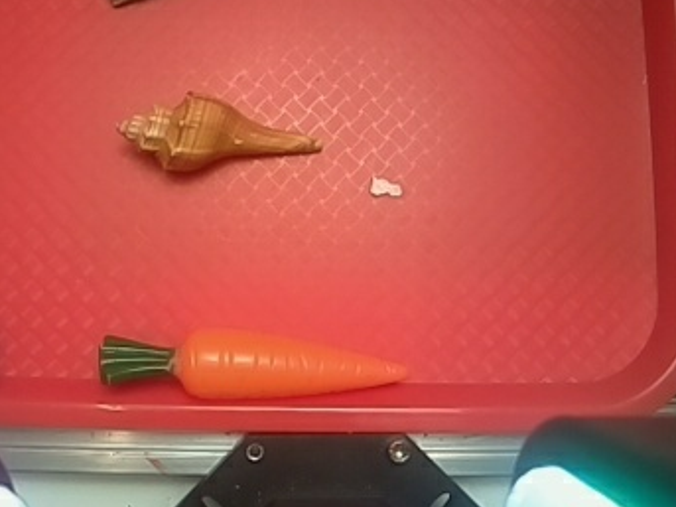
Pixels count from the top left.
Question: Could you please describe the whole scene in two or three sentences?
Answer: A red tray with a woven-looking texture holds a tan spiral seashell, a small whitish piece and an orange toy carrot with a green top. Part of another object is just visible at the top edge. Dark gripper hardware and a teal glow appear along the bottom of the view.

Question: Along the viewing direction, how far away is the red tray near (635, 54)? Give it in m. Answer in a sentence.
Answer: That's 0.317 m.

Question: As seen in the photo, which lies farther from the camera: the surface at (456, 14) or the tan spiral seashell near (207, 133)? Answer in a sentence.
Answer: The surface at (456, 14) is farther.

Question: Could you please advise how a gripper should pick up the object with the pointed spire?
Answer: Gently, around its wider body.

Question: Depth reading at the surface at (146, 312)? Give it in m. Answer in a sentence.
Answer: It's about 0.275 m away.

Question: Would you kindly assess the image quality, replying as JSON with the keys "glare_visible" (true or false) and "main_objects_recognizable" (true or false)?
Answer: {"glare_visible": true, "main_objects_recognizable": true}

